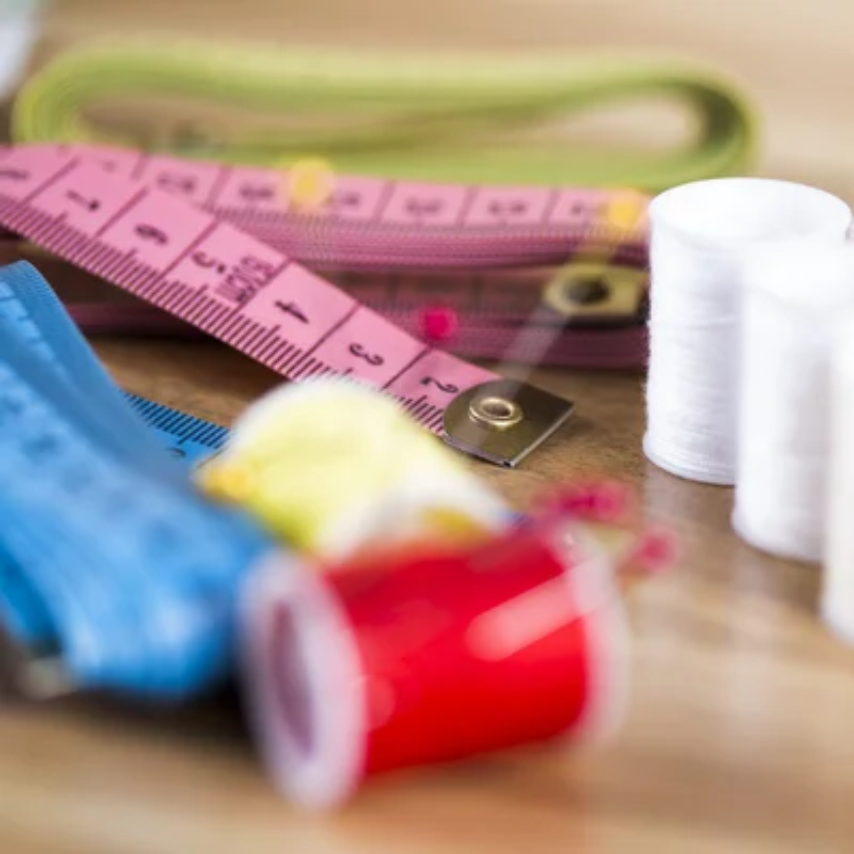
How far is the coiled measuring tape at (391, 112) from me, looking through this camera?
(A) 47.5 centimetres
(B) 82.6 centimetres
A
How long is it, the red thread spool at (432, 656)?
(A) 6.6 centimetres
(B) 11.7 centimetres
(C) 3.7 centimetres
C
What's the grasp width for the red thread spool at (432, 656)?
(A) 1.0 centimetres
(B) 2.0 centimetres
B
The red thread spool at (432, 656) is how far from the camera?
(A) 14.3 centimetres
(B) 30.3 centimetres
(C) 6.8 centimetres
B
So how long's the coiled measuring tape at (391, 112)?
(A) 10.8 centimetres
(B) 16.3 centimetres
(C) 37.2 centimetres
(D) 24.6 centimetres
A
